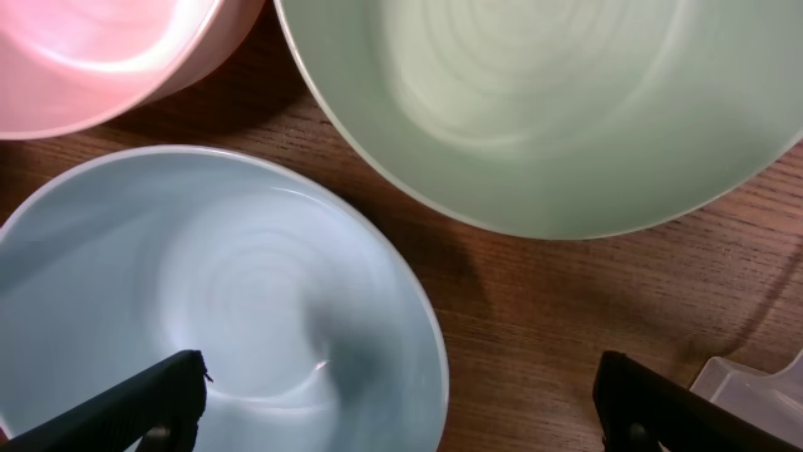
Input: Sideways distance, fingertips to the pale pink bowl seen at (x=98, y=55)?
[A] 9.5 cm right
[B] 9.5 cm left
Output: [B] 9.5 cm left
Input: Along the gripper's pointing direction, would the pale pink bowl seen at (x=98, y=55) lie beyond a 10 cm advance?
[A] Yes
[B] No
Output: [B] No
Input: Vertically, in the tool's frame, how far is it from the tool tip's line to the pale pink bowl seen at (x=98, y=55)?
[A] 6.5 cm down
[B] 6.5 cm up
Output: [B] 6.5 cm up
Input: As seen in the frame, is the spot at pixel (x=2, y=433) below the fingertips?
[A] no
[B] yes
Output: [B] yes
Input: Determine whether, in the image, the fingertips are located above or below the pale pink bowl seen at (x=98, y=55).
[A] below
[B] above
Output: [A] below
